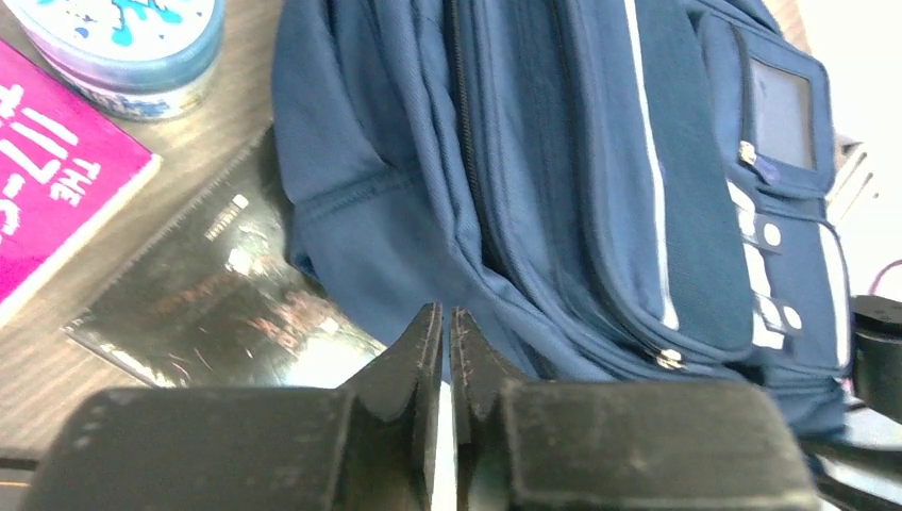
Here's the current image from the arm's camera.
Input: Which way to the bag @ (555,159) from the tool tip, left or right?
Output: Right.
Input: From the tips of the fingers, how far forward along the approach axis is the bag?
Output: 78 millimeters.
